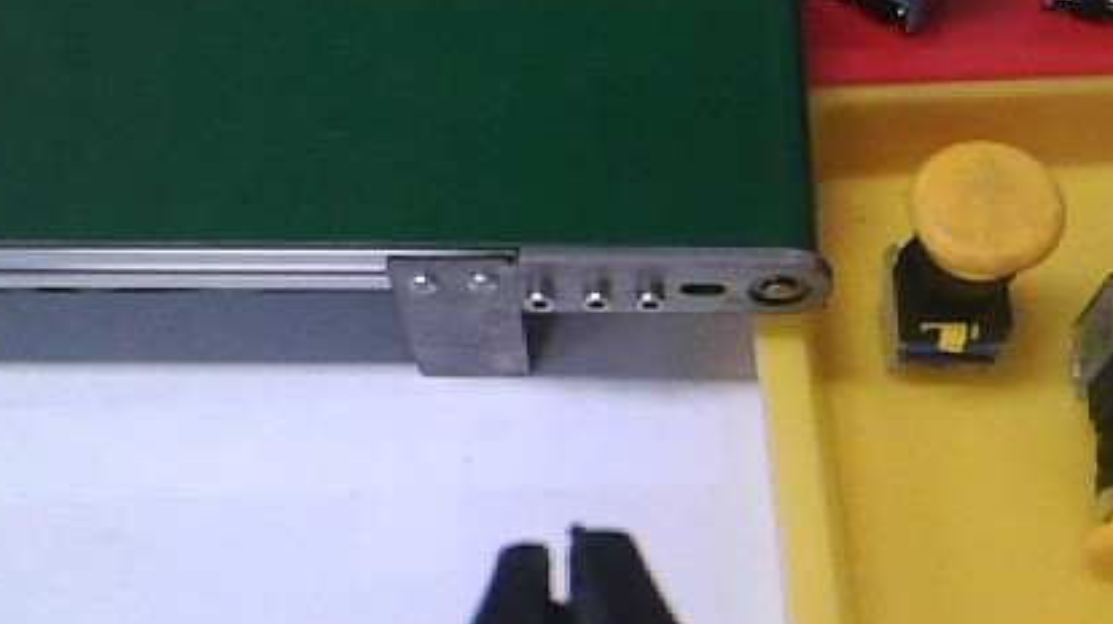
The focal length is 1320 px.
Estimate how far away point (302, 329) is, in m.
0.412
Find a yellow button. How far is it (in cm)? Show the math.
Pixel: (985, 205)
Endpoints: (912, 209), (1063, 209)
Span in the image = 1063 - 912 = 151 px
Physical span ≈ 3.6 cm
Distance from the camera = focal length × physical span / span in the image = 1320 × 3.6 / 151 = 31.5 cm
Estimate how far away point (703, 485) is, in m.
0.383
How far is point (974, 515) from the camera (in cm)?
37.1
